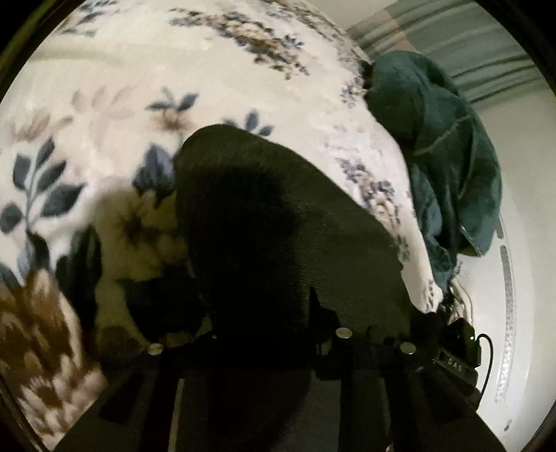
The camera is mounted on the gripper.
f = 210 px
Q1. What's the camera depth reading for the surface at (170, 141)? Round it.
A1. ~6 in

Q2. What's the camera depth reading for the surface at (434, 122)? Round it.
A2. ~16 in

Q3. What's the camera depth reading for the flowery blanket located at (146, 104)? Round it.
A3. ~5 in

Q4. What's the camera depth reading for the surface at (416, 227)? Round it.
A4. ~17 in

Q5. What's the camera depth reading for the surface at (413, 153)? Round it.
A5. ~18 in

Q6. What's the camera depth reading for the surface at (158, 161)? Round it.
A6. ~5 in

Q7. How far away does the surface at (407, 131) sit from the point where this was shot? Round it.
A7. ~17 in

